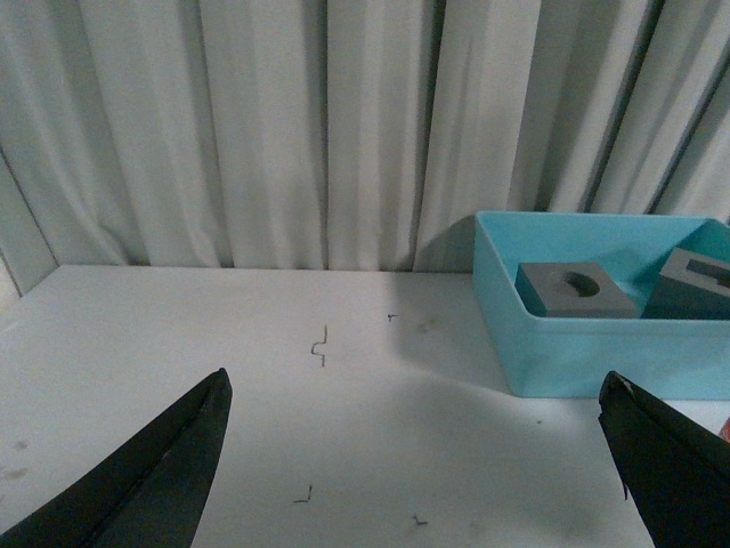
The distance separating the blue box at (x=572, y=364) and the spot at (x=316, y=303) is roughly 306 mm.
The real-world distance between the spot at (x=529, y=521) and the spot at (x=56, y=129) is approximately 642 mm.
Given the spot at (x=598, y=231) and the blue box at (x=572, y=364), the farther one from the lens is the spot at (x=598, y=231).
The actual distance between the spot at (x=549, y=239) and the spot at (x=598, y=231) is close to 63 mm.
The depth of the spot at (x=56, y=129) is 538 mm.
The direct distance between the spot at (x=485, y=435) and the spot at (x=387, y=206) works out to 305 mm.
In this image, the depth of the spot at (x=549, y=239) is roughly 599 mm.
